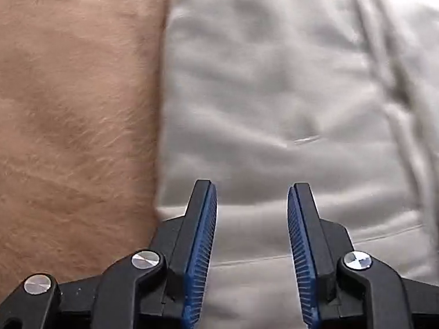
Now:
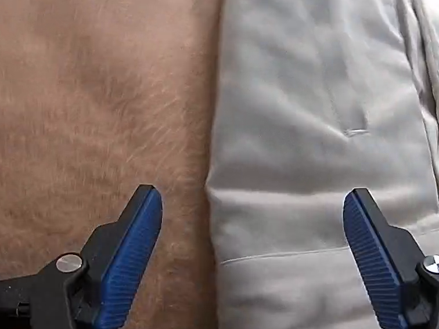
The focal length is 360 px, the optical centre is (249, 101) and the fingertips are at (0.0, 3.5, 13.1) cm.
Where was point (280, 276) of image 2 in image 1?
[226, 284]
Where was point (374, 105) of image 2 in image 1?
[328, 111]
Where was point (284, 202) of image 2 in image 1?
[228, 214]
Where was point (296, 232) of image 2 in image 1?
[242, 241]
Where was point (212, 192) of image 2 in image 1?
[161, 212]
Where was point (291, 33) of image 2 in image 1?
[226, 57]
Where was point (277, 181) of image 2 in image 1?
[221, 196]
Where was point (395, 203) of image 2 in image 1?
[356, 205]
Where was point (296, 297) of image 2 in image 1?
[244, 304]
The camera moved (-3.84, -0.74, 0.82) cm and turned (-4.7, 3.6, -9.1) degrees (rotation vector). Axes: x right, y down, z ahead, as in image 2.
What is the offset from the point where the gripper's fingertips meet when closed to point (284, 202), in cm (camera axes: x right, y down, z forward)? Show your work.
Match in image 1: (228, 214)
Lens distortion: small
Without the rotation = (228, 214) rotated by (4.7, -3.6, 9.1) degrees = (191, 177)
Disparity in x = 191 - 284 = -93 px
Pixels from centre = 191 - 249 = -58 px
Depth = (focal length · move right - pixels from centre · move ahead) / disparity = (360 · (-3.84) - (-58) · 0.82) / (-93) = (-1382.4 - (-47.56)) / (-93) = -1334.84 / (-93) = 14.4 cm
Right of the camera = (x - centre x) · depth / focal length = (284 - 249) · 14.4 / 360 = 1.4 cm
Down from the camera = (y - centre y) · depth / focal length = (202 - 101) · 14.4 / 360 = 4.0 cm
Offset = (right, down, depth) - fingertips = (1.4, 4.0, 14.4) - (0.0, 3.5, 13.1) = (1.4, 0.5, 1.3) cm
Between the fingers? maybe
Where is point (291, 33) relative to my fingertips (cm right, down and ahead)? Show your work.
Match in image 1: (226, 57)
Lens distortion: small
Without the rotation = (226, 57) rotated by (4.7, -3.6, 9.1) degrees = (213, 21)
Disparity in x = 213 - 291 = -78 px
Pixels from centre = 213 - 249 = -36 px
Depth = (focal length · move right - pixels from centre · move ahead) / disparity = (360 · (-3.84) - (-36) · 0.82) / (-78) = (-1382.4 - (-29.52)) / (-78) = -1352.88 / (-78) = 17.3 cm
Right of the camera = (x - centre x) · depth / focal length = (291 - 249) · 17.3 / 360 = 2.0 cm
Down from the camera = (y - centre y) · depth / focal length = (33 - 101) · 17.3 / 360 = -3.3 cm
Offset = (right, down, depth) - fingertips = (2.0, -3.3, 17.3) - (0.0, 3.5, 13.1) = (2.0, -6.8, 4.2) cm
Between the fingers? no
